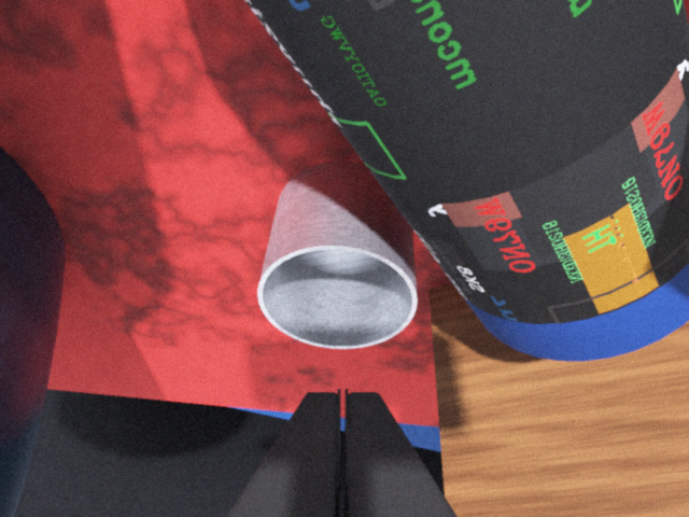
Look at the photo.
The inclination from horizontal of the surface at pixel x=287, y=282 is 90°.
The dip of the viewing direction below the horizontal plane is 44°.
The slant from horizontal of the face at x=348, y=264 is 0°.
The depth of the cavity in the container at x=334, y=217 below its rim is 28 mm.
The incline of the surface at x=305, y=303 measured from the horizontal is 90°.
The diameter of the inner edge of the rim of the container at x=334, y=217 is 39 mm.
